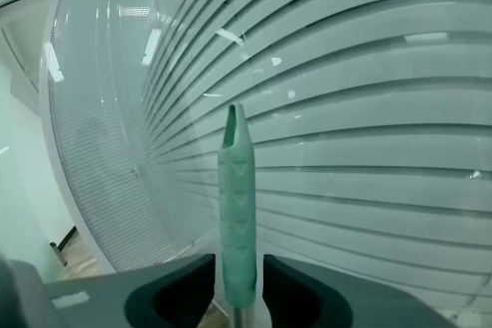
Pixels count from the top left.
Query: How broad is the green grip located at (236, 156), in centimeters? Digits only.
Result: 2.2
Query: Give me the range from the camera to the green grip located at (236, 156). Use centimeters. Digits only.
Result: 8.5
